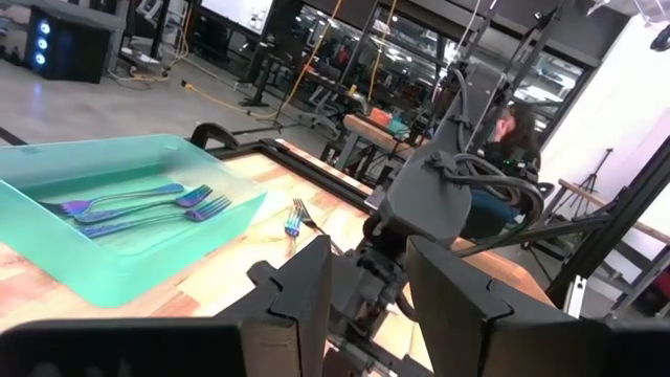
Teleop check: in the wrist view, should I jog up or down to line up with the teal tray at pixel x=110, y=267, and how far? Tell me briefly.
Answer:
Should be 9.3 cm down.
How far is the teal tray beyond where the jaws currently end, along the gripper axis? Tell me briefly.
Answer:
Around 13.4 cm forward.
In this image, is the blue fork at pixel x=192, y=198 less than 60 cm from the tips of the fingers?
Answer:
yes
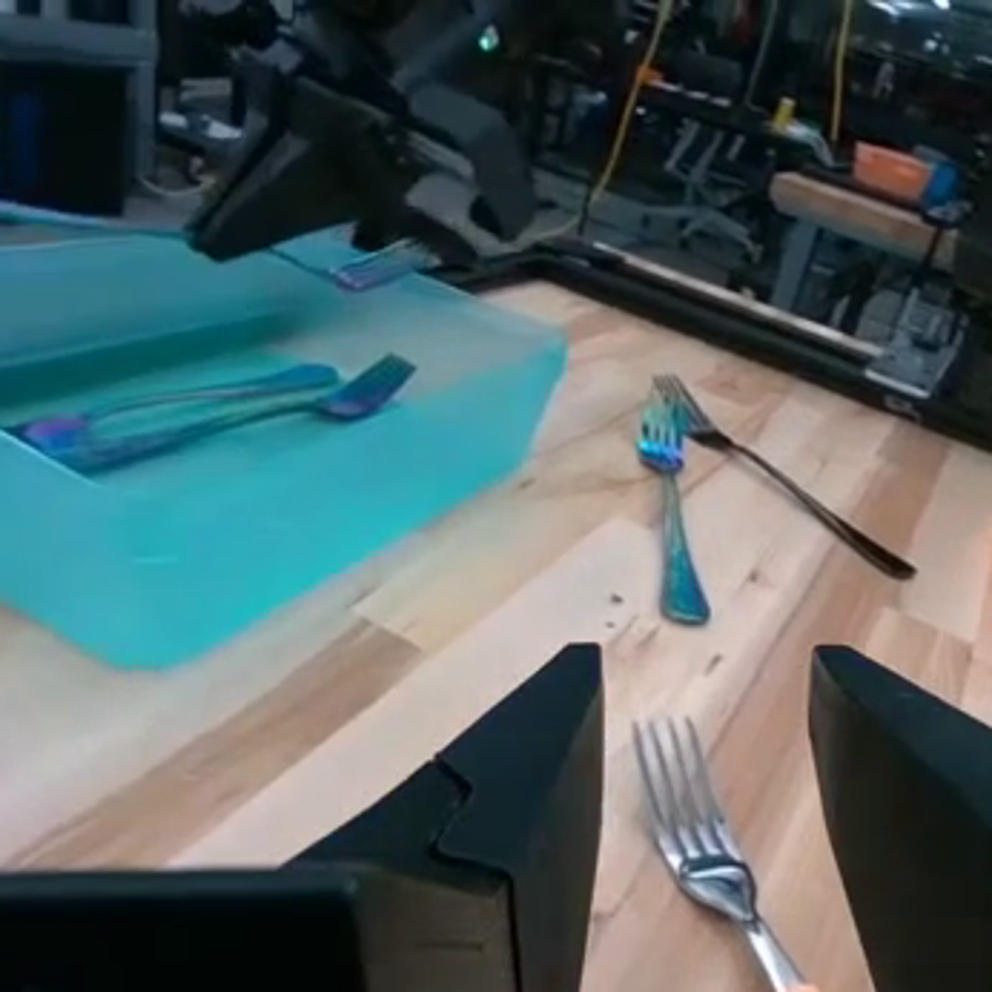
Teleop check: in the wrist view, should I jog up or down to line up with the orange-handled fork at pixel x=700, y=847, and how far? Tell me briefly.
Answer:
Should be 11.9 cm down.
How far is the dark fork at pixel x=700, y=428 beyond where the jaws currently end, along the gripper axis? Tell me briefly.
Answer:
Around 43.1 cm forward.
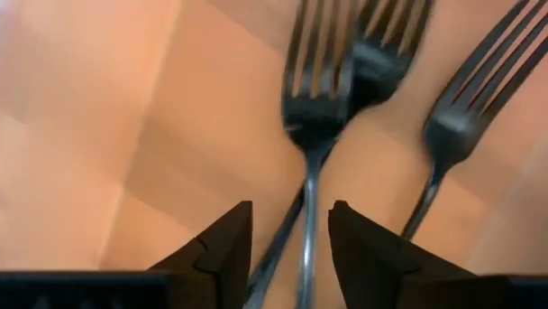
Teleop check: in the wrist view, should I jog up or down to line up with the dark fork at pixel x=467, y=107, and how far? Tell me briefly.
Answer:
Should be 3.5 cm up.
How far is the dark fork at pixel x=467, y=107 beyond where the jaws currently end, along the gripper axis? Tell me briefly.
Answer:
Around 2.8 cm forward.
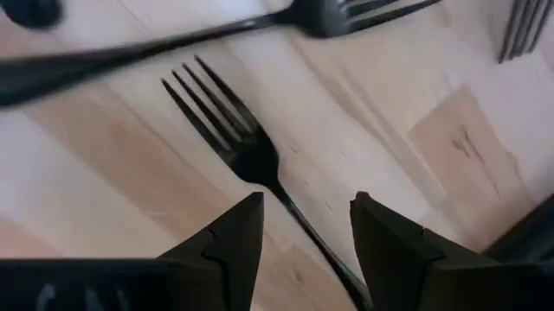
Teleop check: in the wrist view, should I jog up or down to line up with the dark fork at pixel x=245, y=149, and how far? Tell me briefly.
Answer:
Should be 0.9 cm up.
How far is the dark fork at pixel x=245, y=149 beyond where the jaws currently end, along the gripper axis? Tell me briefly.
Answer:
Around 3.9 cm forward.
